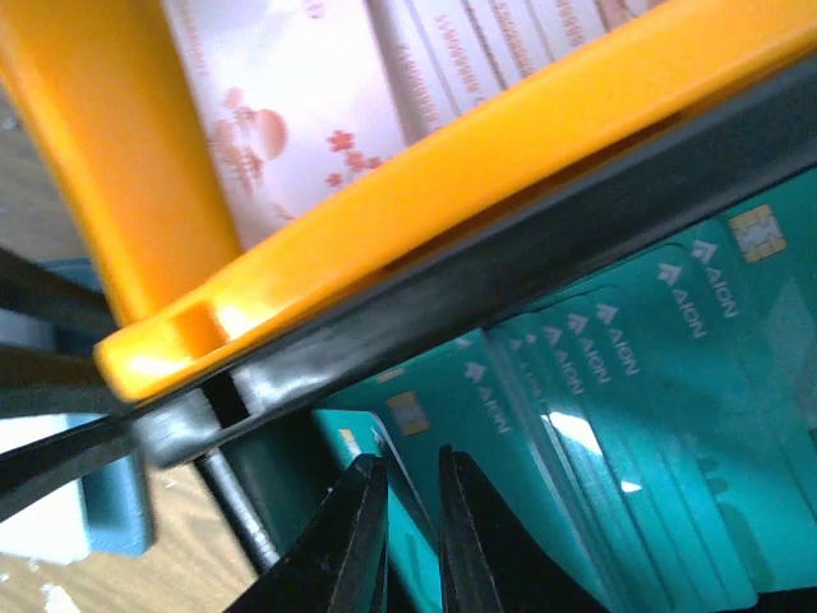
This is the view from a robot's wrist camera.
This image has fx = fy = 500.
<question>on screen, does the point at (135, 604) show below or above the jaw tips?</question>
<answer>Below</answer>
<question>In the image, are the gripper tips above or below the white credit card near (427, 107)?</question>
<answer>Below</answer>
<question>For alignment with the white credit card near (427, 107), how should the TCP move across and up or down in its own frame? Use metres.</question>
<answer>Right by 0.003 m / up by 0.062 m</answer>
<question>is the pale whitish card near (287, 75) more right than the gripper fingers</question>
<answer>Nope</answer>
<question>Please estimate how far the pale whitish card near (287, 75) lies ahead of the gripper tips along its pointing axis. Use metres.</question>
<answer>0.064 m</answer>
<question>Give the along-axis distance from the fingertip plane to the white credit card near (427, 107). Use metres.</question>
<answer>0.052 m</answer>
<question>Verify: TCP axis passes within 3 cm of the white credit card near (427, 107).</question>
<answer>Nope</answer>
